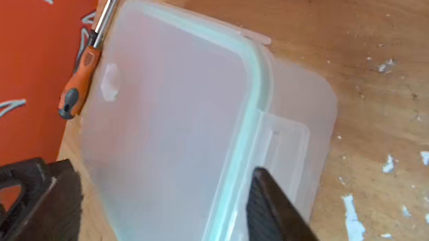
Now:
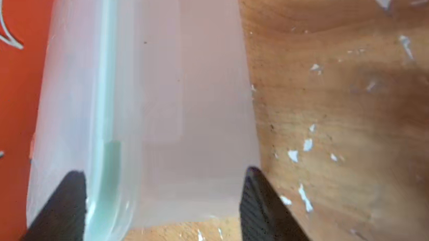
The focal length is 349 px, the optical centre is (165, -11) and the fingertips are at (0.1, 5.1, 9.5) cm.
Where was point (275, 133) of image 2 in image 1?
[418, 100]
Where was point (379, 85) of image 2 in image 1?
out of view
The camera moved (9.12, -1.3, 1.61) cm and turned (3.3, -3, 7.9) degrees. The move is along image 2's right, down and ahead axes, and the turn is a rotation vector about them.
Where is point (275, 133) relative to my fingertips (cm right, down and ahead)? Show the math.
Same point in image 1: (418, 100)
Lens distortion: small
With the camera's turn undone = (418, 100) rotated by (-3.3, 3, -7.9) degrees = (467, 88)
Parallax in x = 467 - 275 = 192 px
Pixels from centre = 467 - 165 = 302 px
Depth = (focal length * move right - pixels from centre * move ahead) / parallax = (349 * 9.12 - 302 * 1.61) / 192 = (3182.88 - 486.22) / 192 = 2696.66 / 192 = 14.0 cm
Right of the camera ≈ 4.4 cm
Down from the camera ≈ 5.4 cm
Offset = (right, down, depth) - fingertips = (4.4, 5.4, 14.0) - (0.1, 5.1, 9.5) = (4.3, 0.3, 4.5) cm
Between the fingers? no
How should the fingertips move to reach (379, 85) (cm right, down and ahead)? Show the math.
Same point in image 1: out of view, so can't triangulate
Depth by eye ≈ 10.7 cm
Right of the camera = (x - centre x) * depth / focal length = (379 - 165) * 10.7 / 349 = 6.6 cm
Down from the camera = (y - centre y) * depth / focal length = (85 - (-11)) * 10.7 / 349 = 2.9 cm
Offset = (right, down, depth) - fingertips = (6.6, 2.9, 10.7) - (0.1, 5.1, 9.5) = (6.5, -2.2, 1.2) cm
Between the fingers? no
